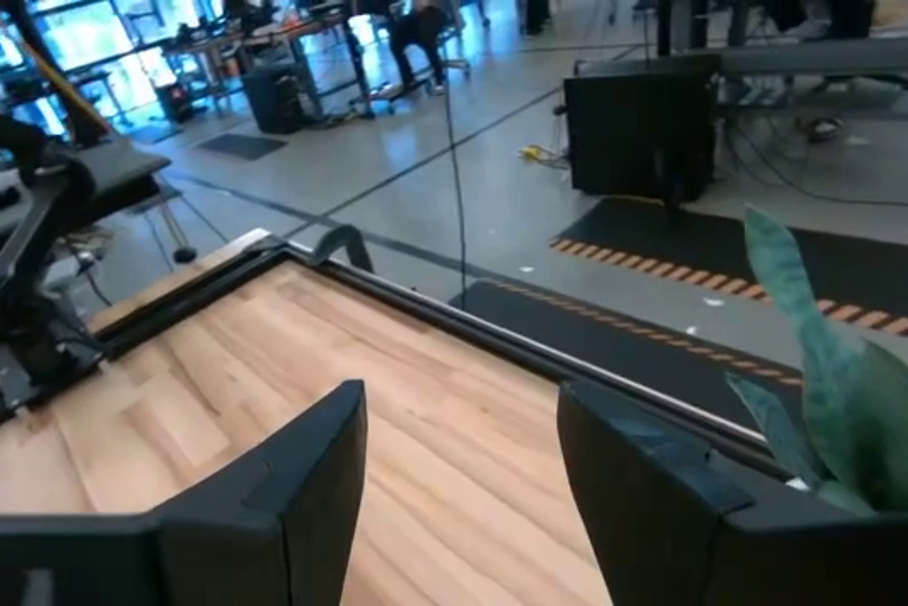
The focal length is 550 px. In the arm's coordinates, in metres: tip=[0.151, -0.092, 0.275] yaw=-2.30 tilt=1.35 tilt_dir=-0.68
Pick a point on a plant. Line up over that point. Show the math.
Plant: at (871, 448)
Where the gripper would land: below the picture
Error right in the picture ≈ 0.152 m
Error up in the picture ≈ 0.076 m
Picture right, in the arm's axes = (cos(yaw), sin(yaw)) = (cos(-2.30), sin(-2.30)) = (-0.666, -0.746)
Picture up, in the arm's axes = (-sin(yaw), cos(yaw)) = (0.746, -0.666)
Move = error right × picture right + error up × picture up = 0.152 × (-0.666, -0.746) + 0.076 × (0.746, -0.666) = (-0.045, -0.164) m
Goal = tip + move = (0.151, -0.092) + (-0.045, -0.164) = (0.106, -0.256) m
Length of the move = √((-0.045)² + (-0.164)²) = 0.170 m
Lined up already (within 0.02 m)? 0.170 ≥ 0.02, so no
